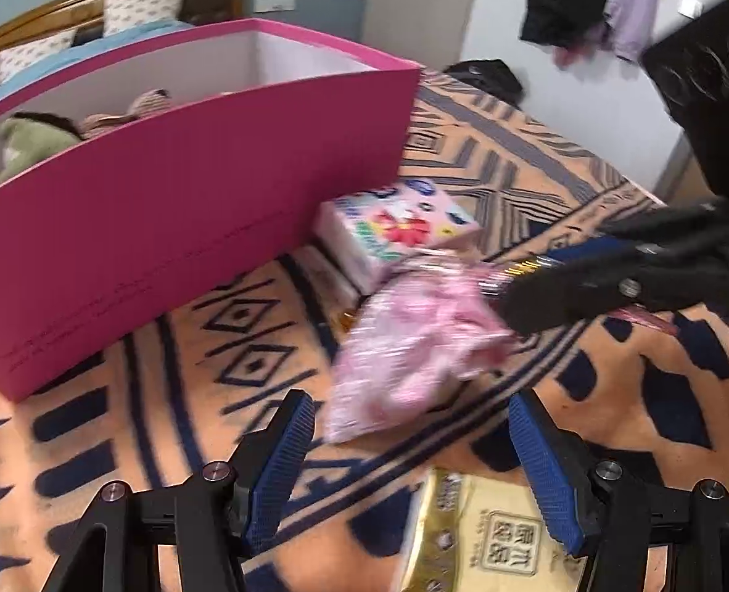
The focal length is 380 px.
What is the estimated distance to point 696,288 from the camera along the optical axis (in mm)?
73

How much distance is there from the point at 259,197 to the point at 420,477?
15.5 cm

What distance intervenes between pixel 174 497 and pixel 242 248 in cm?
15.1

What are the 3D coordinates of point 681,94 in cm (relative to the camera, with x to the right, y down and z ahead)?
(13.4, -9.0, 10.4)

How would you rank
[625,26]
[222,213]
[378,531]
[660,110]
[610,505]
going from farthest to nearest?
1. [660,110]
2. [625,26]
3. [222,213]
4. [378,531]
5. [610,505]

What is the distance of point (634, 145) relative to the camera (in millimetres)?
1132

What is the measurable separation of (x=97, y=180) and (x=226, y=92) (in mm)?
280

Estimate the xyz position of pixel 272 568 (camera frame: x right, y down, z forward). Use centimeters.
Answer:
(-3.9, 10.3, 11.5)

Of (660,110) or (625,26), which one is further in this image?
(660,110)

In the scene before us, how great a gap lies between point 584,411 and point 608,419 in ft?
0.05

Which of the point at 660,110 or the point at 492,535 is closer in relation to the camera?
the point at 492,535

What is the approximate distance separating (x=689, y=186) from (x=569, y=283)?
5.060ft

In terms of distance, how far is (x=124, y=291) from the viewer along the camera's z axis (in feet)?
0.53

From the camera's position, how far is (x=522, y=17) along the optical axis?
1264mm

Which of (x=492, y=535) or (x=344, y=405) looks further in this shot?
(x=344, y=405)

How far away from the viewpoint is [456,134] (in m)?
0.39

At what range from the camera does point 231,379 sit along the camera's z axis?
6.74 inches

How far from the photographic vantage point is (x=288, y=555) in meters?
0.12

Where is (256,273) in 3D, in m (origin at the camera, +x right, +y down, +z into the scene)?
(-0.064, -0.013, 0.217)

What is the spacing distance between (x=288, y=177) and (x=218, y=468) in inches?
6.05

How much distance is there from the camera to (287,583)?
112 millimetres

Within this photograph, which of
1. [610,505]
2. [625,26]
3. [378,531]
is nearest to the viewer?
[610,505]

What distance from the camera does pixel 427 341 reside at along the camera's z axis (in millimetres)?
124
